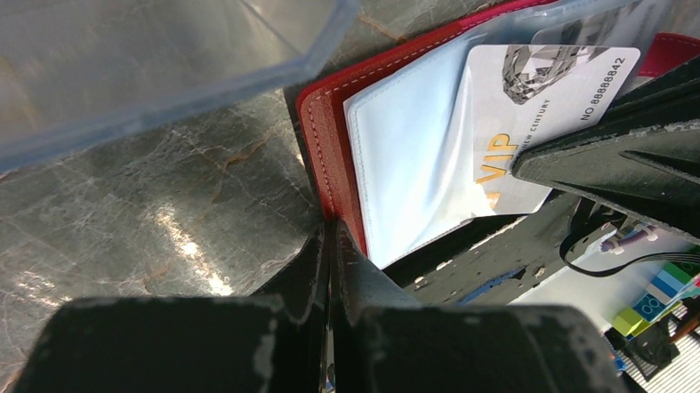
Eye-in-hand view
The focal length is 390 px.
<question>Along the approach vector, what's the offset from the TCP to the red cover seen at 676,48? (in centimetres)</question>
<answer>approx. 6.5 centimetres</answer>
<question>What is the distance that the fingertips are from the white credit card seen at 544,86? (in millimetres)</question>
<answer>approx. 91 millimetres</answer>
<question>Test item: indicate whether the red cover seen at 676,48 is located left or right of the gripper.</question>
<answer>right</answer>
